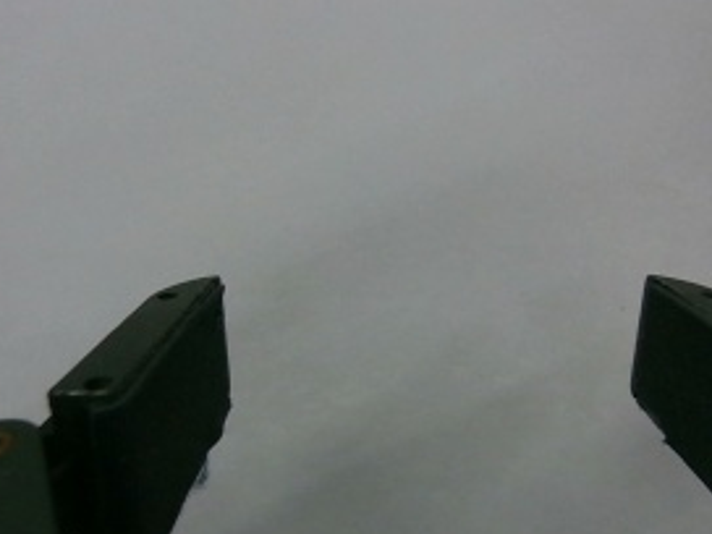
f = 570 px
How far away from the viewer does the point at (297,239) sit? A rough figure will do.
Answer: 16 cm
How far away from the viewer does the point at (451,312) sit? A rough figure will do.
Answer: 14 cm
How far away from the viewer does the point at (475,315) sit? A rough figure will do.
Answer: 14 cm
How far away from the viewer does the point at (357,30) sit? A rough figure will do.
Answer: 21 cm
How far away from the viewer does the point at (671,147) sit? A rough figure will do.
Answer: 16 cm
